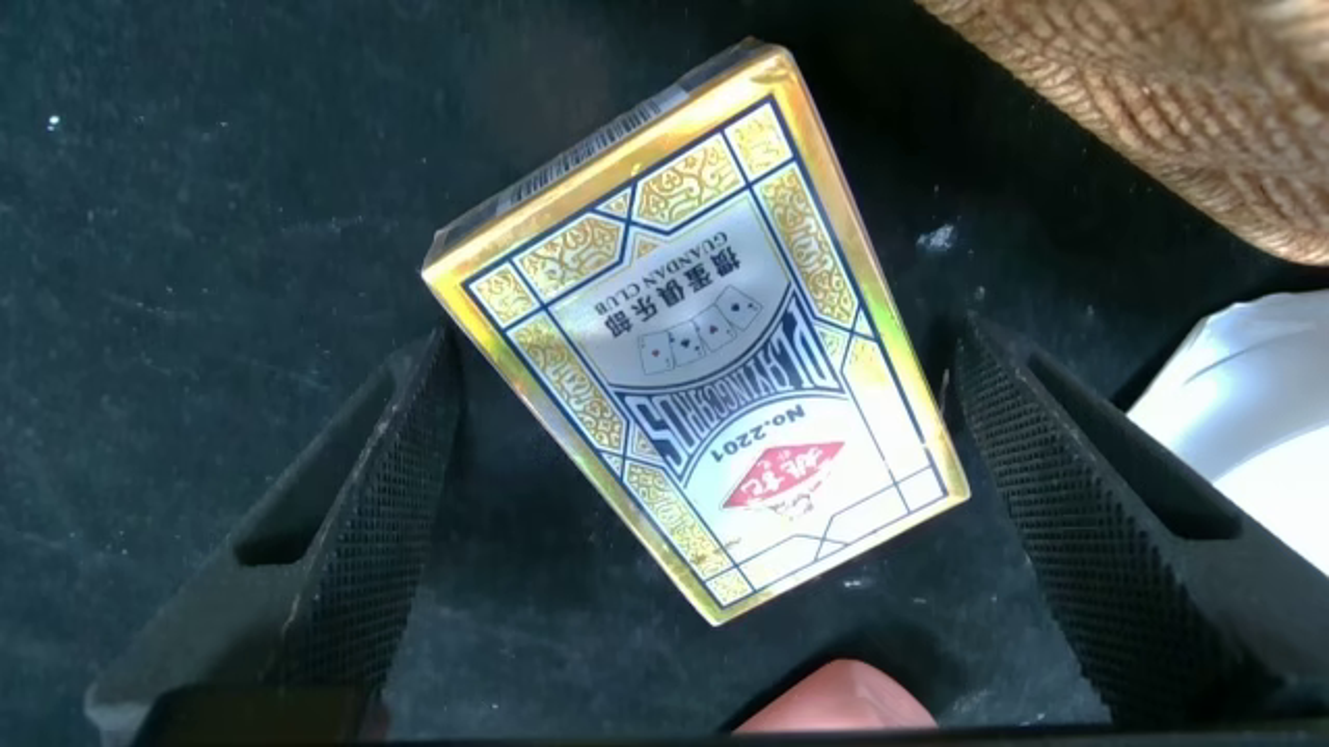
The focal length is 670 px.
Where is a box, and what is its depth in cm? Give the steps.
Pixel: (657, 281)
Opposite edges: (552, 433), (874, 260)
Span in pixels = sqrt((874 - 552)^2 + (433 - 260)^2) = 366 px
Physical span ≈ 5.9 cm
Distance = focal length * physical span / span in pixels = 670 * 5.9 / 366 = 10.8 cm
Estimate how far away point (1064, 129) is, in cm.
11.8
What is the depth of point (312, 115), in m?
0.100
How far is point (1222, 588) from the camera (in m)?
0.066
